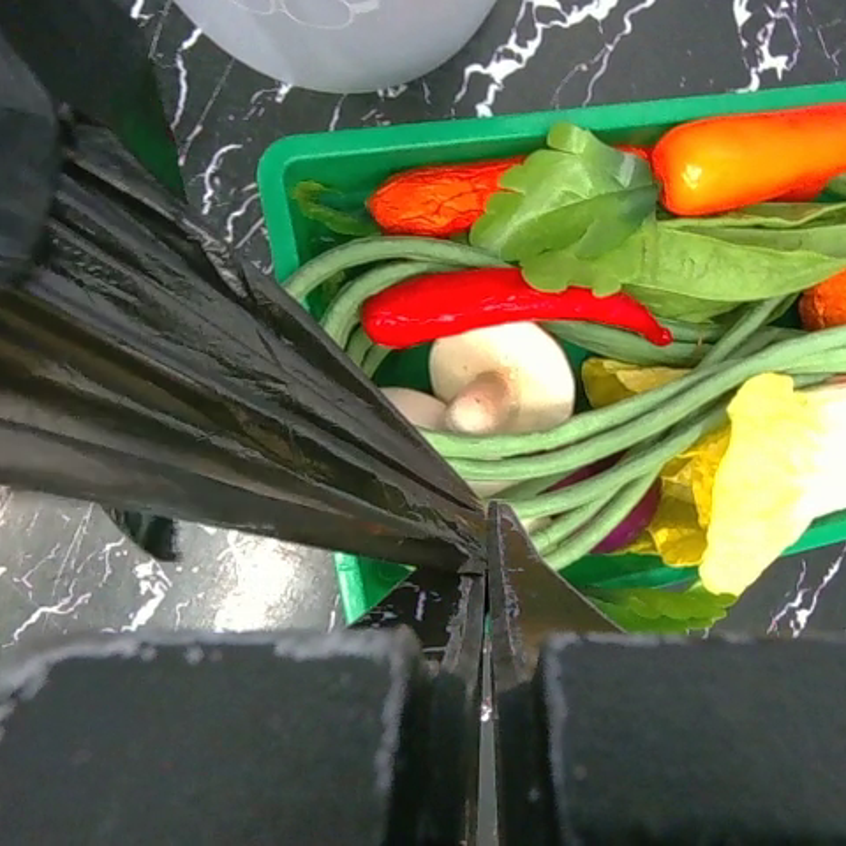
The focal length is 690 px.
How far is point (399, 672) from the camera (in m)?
0.038
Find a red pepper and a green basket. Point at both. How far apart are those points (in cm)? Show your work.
Red pepper: at (422, 309), depth ≈ 32.6 cm
Green basket: at (351, 159), depth ≈ 31.8 cm
Gap in the image plane ≈ 7.5 cm
Depth gap = 32.6 - 31.8 = 0.8 cm
Straight-line distance = √(gap in the image plane² + depth gap²) = √(7.5² + 0.8²) = 7.5 cm
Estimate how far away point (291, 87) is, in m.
0.360
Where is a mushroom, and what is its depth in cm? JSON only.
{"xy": [503, 379], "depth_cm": 34.8}
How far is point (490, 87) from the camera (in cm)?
38.2
